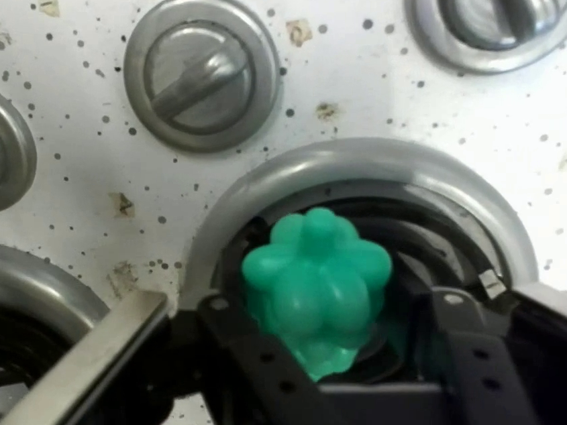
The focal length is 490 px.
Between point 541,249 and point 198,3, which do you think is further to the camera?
point 541,249

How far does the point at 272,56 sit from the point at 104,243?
0.10 metres

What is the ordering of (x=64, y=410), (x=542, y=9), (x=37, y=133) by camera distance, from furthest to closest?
(x=37, y=133) → (x=542, y=9) → (x=64, y=410)

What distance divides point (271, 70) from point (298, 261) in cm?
6.5

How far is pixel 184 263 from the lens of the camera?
0.654 ft

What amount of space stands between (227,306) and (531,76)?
125mm

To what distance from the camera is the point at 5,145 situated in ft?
0.57

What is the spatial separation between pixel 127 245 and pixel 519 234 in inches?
5.82

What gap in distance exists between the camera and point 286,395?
8.2 cm

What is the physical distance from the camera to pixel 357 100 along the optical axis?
0.17 metres

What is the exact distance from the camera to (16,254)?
19.7 centimetres

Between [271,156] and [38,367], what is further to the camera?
[38,367]

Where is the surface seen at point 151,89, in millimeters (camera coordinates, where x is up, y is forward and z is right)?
(43, 167, -45)

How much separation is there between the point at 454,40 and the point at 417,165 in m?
0.04

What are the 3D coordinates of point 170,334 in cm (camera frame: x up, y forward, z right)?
(-3.0, 12.0, -2.8)

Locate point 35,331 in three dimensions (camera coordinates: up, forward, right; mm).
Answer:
(-51, 200, -107)

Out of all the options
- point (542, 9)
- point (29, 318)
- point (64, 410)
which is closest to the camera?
point (64, 410)

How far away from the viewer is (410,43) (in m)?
0.17

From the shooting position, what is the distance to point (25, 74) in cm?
16.9

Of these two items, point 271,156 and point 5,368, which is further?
point 5,368

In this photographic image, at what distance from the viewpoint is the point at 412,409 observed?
0.294 feet

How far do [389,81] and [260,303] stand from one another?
0.09 metres

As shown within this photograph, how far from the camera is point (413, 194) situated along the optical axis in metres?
0.18
